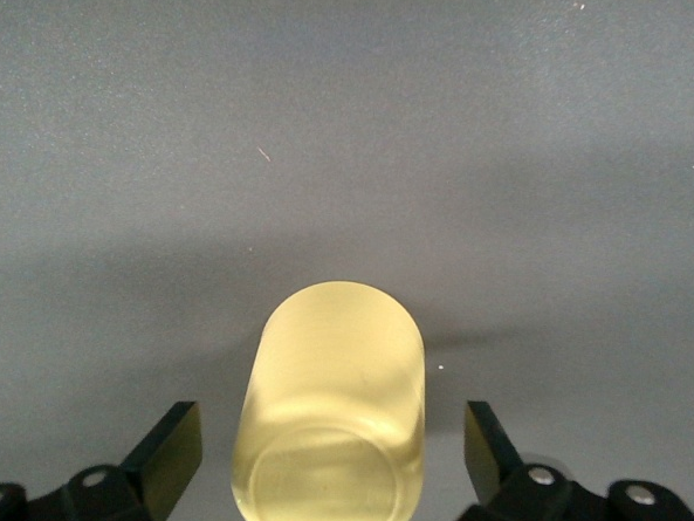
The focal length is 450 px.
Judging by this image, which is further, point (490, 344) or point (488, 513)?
point (490, 344)

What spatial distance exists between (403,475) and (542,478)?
0.126 feet

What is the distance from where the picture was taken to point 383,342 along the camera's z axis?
16.0 cm

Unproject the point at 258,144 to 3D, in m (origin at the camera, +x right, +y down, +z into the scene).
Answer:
(-0.036, -0.047, 0.184)

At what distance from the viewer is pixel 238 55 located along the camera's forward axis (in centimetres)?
17.6

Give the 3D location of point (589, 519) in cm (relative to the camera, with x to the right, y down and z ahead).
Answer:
(5.3, 5.6, 9.7)

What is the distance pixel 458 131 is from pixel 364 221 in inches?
2.08

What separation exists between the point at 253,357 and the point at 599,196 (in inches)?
6.56

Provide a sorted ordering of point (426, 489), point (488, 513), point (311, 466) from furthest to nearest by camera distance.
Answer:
point (426, 489) → point (311, 466) → point (488, 513)

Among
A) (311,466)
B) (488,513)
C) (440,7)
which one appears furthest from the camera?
(440,7)

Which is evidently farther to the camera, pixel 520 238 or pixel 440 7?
pixel 520 238

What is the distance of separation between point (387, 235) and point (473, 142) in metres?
0.05

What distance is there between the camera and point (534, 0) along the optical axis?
17.0 centimetres

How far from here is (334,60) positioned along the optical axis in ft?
0.58

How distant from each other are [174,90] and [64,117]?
0.05 m

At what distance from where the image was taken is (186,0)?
0.17m

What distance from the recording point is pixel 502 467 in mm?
113

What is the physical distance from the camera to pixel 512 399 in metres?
0.21

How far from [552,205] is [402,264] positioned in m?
0.07

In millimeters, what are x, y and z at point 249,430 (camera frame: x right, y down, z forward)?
(-28, 49, 131)

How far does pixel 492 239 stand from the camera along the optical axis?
19.3cm

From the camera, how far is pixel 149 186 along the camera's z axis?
189 mm

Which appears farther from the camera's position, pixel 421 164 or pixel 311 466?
pixel 421 164
